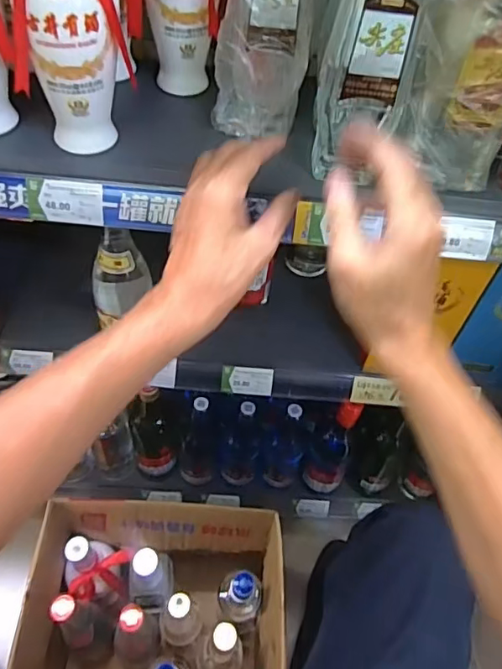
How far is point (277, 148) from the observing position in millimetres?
400

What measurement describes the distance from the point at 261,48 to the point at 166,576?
0.775 metres

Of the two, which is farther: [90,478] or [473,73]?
[90,478]

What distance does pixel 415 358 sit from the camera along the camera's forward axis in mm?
361

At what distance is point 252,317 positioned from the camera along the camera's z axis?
74.4cm

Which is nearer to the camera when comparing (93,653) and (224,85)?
(224,85)

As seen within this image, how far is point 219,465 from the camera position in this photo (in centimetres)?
93.9

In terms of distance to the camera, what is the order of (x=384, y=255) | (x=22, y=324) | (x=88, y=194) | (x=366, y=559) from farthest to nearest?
(x=22, y=324) > (x=366, y=559) > (x=88, y=194) > (x=384, y=255)

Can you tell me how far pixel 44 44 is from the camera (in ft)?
1.302

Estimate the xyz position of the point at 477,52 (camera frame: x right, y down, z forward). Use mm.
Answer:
(182, -227, 398)

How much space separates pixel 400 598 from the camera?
533 millimetres

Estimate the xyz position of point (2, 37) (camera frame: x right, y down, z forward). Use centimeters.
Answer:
(-21.3, -25.5, 42.3)

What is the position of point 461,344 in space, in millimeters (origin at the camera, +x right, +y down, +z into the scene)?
(268, 11, 666)

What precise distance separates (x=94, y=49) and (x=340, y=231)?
25.6 cm

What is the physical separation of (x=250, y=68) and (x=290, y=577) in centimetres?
87.8

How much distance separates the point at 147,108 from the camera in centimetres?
61.3

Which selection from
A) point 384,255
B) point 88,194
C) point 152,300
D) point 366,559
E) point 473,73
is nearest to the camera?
point 384,255

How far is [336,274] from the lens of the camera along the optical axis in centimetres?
36.1

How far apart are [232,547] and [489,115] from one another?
2.274 feet

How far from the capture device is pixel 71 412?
0.326 m

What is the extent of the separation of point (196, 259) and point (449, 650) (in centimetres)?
43.5

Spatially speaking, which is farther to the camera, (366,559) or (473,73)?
(366,559)

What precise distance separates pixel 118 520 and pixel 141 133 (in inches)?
22.23
